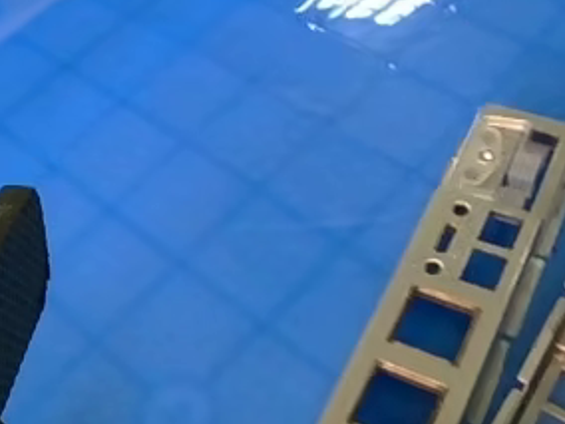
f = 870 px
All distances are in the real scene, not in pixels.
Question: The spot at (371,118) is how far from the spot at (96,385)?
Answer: Around 5 inches.

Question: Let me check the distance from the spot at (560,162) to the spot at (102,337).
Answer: roughly 5 inches

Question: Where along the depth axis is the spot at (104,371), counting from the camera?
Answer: Depth: 9 inches.

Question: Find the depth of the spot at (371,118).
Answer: Roughly 11 inches.

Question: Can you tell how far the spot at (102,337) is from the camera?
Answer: 9 inches.

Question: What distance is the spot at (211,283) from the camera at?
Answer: Looks like 10 inches.

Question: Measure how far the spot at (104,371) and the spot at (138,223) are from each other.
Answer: Somewhere around 2 inches.

